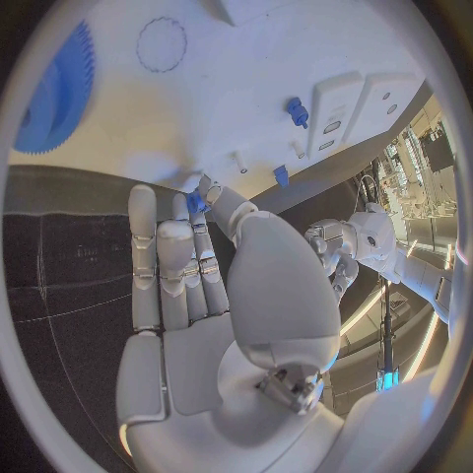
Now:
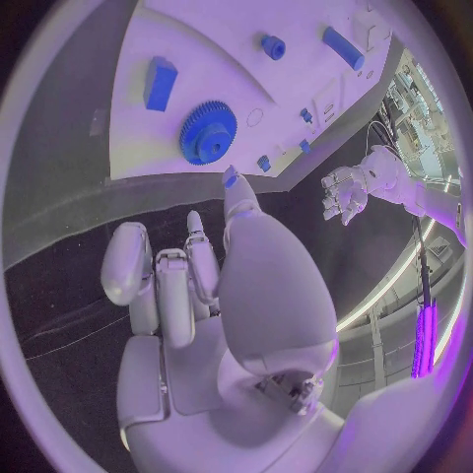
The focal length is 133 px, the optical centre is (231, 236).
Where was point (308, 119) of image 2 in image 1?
[302, 118]
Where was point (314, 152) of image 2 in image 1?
[290, 190]
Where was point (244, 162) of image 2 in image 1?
[165, 166]
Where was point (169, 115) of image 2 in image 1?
out of view
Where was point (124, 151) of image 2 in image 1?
out of view
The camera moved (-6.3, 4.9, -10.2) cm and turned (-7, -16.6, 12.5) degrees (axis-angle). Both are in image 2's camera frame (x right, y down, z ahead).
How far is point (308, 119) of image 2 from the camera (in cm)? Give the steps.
In image 1: (302, 118)
Lens distortion: too large to triangulate
Depth by eye ~ 15.7 cm
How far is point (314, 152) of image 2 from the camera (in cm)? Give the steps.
In image 1: (290, 190)
Lens distortion: too large to triangulate
Depth by eye ~ 36.6 cm
